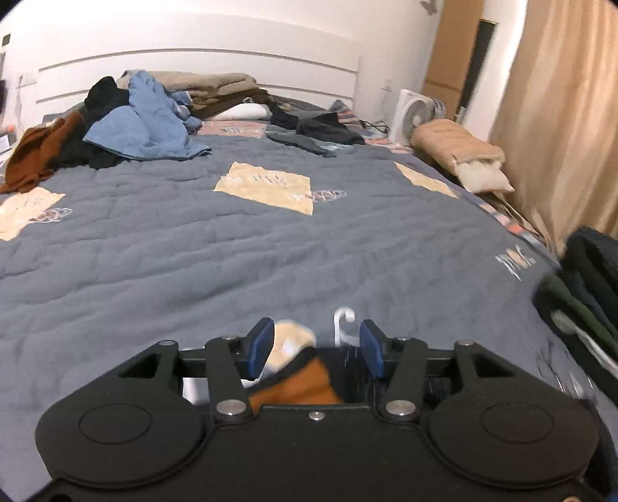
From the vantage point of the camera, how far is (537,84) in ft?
3.110

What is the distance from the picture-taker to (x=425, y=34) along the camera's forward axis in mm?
1417

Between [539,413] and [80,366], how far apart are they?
0.303m

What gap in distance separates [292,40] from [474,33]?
1.103 m

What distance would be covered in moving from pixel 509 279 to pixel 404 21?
1770 millimetres

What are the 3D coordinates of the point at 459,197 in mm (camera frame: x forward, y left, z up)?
(809, -441, 177)

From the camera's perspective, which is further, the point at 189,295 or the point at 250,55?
the point at 250,55

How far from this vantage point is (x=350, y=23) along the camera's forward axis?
4.015 feet

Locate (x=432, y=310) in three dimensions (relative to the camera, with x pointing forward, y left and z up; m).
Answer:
(0.343, -0.147, -0.072)

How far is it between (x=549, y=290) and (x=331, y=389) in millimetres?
393

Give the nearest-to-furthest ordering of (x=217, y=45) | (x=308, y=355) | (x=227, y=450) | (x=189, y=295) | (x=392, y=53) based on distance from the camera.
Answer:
(x=227, y=450) < (x=308, y=355) < (x=189, y=295) < (x=217, y=45) < (x=392, y=53)

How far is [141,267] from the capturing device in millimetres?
299

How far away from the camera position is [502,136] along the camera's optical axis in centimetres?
125.6

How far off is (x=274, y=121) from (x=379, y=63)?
3.042 ft

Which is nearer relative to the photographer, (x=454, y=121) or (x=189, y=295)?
(x=189, y=295)

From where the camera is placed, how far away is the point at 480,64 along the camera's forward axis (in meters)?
1.252

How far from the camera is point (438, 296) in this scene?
1.212 feet

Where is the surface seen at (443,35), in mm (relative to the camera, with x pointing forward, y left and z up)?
(1306, -802, 1392)

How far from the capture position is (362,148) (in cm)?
96.9

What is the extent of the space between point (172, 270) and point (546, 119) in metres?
1.611

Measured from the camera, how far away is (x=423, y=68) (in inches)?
61.67

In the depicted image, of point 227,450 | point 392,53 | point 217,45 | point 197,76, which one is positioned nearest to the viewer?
point 227,450

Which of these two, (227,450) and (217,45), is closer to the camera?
(227,450)
